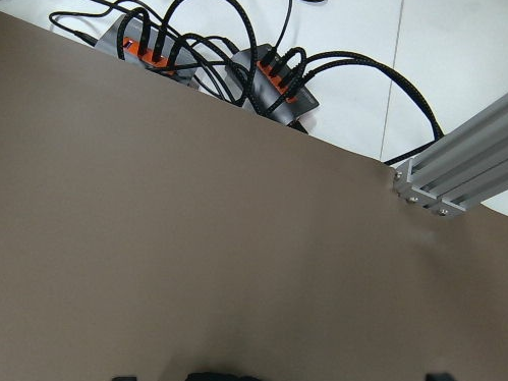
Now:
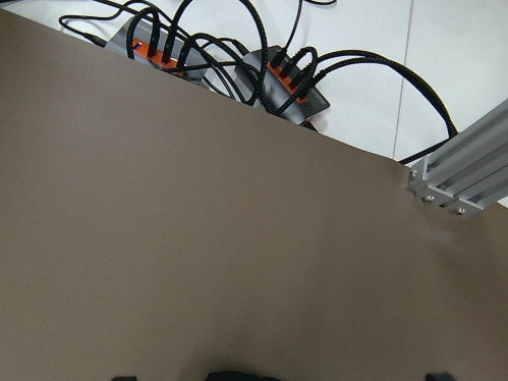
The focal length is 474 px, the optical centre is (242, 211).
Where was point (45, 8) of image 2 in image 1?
[35, 4]
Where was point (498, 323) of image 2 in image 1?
[477, 322]
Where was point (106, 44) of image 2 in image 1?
[96, 42]
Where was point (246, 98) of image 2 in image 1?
[236, 97]
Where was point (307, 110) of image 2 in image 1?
[297, 109]
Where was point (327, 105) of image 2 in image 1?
[316, 104]
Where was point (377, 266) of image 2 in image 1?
[361, 266]
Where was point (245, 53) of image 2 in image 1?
[235, 52]
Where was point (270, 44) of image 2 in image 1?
[260, 43]
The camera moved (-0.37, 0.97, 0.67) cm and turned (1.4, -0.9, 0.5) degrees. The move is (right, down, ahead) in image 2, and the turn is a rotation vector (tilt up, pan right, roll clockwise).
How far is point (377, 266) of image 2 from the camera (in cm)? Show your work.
Match in image 1: (361, 266)
Lens distortion: small
With the camera's turn undone = (361, 266) rotated by (-1.4, 0.9, -0.5) degrees = (370, 277)
Disparity in y = 277 - 266 = 11 px
Pixels from centre = 277 - 211 = 66 px
Depth = (focal length * move down - pixels from centre * move ahead) / disparity = (474 * 0.97 - 66 * 0.67) / 11 = (459.78 - 44.22) / 11 = 415.56 / 11 = 37.8 cm
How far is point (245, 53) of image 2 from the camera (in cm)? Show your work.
Match in image 1: (235, 52)
Lens distortion: small
With the camera's turn undone = (235, 52) rotated by (-1.4, 0.9, -0.5) degrees = (241, 65)
Disparity in y = 65 - 53 = 12 px
Pixels from centre = 65 - 211 = -146 px
Depth = (focal length * move down - pixels from centre * move ahead) / disparity = (474 * 0.97 - (-146) * 0.67) / 12 = (459.78 - (-97.82)) / 12 = 557.6 / 12 = 46.5 cm
